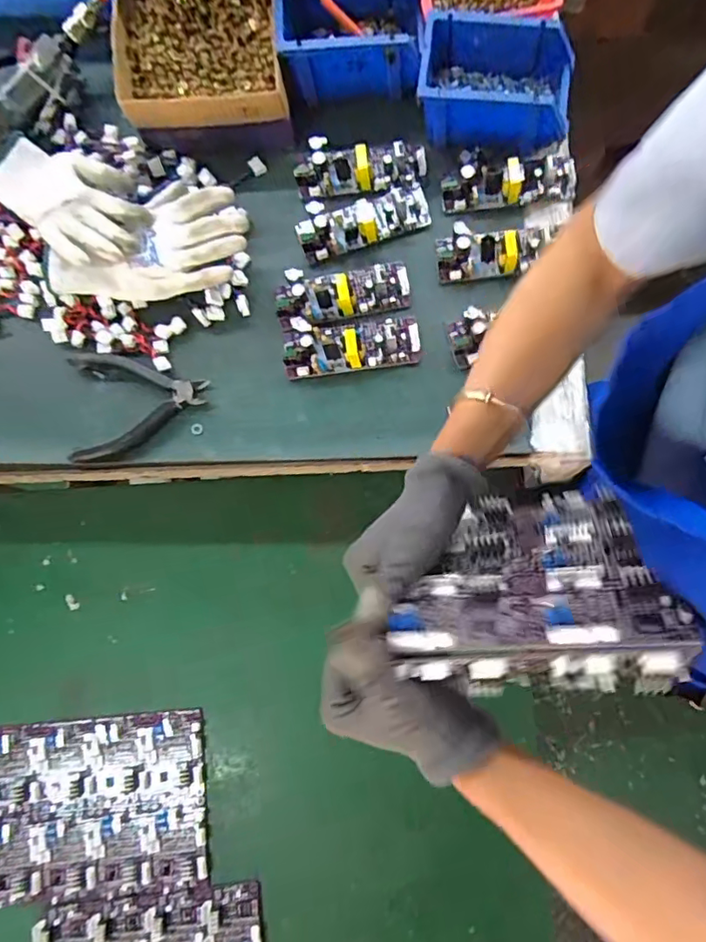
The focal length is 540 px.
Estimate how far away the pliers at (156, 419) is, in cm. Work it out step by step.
Edge pixels: (70, 461), (209, 384)
True size across the line of sight ≈ 16.8 cm
Size in the image = √((209 − 70)² + (461 − 384)²) = 159 px
Depth = focal length × true size / size in the image = 540 × 16.8 / 159 = 57.1 cm
